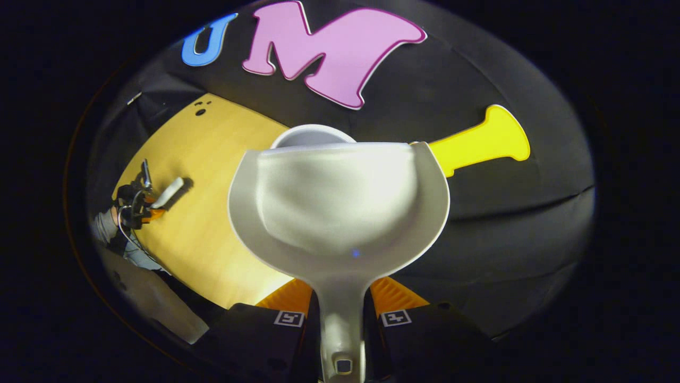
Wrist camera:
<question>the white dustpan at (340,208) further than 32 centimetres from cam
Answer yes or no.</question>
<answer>No.</answer>
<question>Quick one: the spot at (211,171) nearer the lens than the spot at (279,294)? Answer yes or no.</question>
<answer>No.</answer>
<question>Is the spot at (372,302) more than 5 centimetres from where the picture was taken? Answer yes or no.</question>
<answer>Yes.</answer>
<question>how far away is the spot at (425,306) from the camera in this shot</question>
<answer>6.8 centimetres.</answer>
